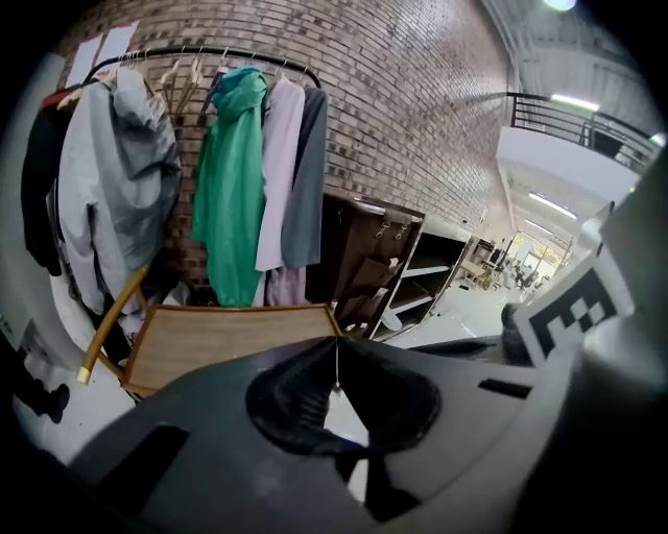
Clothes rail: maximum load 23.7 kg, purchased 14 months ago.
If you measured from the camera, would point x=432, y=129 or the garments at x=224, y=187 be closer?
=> the garments at x=224, y=187
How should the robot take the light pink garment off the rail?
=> Grip its hanger near the hook and lift it up off the rail, without pulling on the fabric.
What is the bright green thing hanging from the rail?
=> It is a green garment on a hanger, such as a jacket.
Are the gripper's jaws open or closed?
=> They look open.
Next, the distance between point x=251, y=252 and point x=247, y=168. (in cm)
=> about 23.1 centimetres
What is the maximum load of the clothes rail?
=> 23.7 kg
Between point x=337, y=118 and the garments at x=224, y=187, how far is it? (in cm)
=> about 76.8 centimetres
